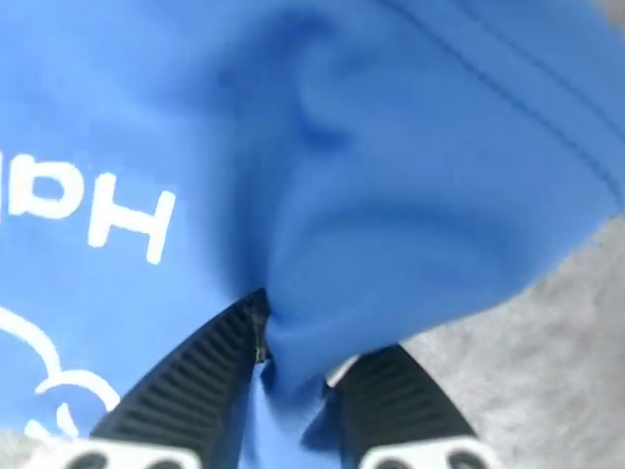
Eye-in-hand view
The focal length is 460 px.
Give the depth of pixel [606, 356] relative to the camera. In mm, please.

150

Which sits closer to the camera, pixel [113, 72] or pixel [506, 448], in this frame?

pixel [113, 72]

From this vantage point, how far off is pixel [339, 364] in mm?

106

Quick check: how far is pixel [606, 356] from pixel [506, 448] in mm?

53

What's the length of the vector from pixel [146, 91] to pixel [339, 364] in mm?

78

